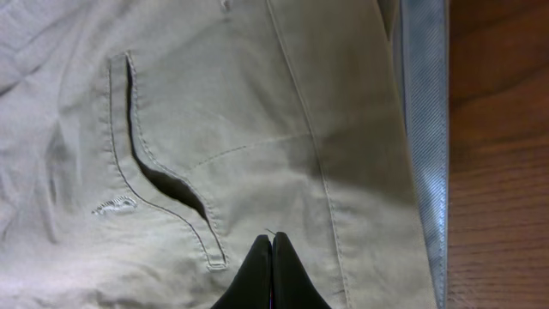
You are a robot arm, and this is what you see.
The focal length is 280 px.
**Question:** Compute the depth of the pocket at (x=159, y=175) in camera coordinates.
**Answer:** 0.156 m, roughly.

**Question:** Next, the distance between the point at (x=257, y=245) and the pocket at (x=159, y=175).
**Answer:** Straight line: 0.094 m.

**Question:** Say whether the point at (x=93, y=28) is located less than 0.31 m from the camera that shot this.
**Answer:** yes

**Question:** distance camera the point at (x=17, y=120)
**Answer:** The camera is 0.188 m from the point at (x=17, y=120).

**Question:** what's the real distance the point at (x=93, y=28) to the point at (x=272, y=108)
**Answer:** approx 0.109 m

